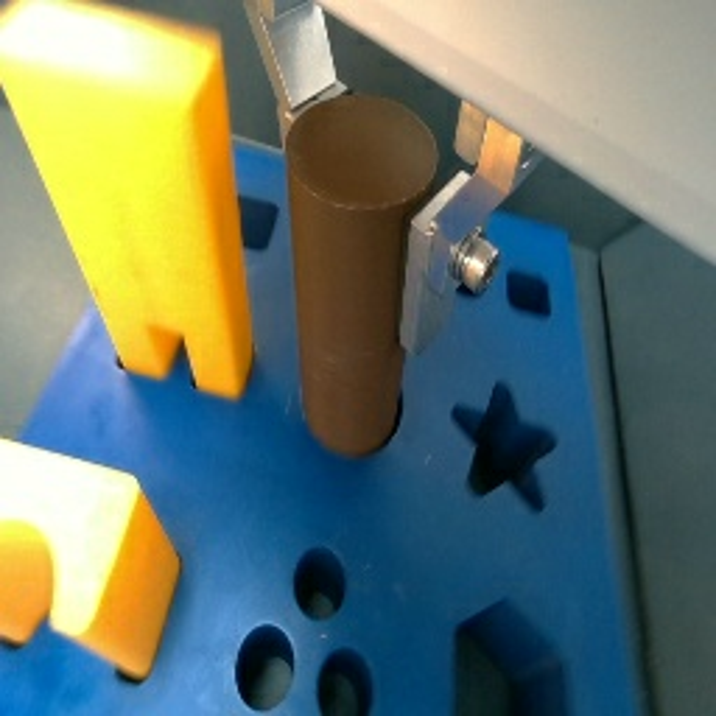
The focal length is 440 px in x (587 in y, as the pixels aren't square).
Depth estimate for the spot at [160, 264], please. (Unit: millimetres) Use a full sentence.
The estimated depth of the spot at [160, 264] from the camera is 137mm.

Depth estimate for the spot at [247, 373], please. (Unit: millimetres) Use a full sentence.
The estimated depth of the spot at [247, 373] from the camera is 185mm.

Depth estimate for the spot at [281, 499], please. (Unit: millimetres) Use a full sentence.
The estimated depth of the spot at [281, 499] from the camera is 164mm.

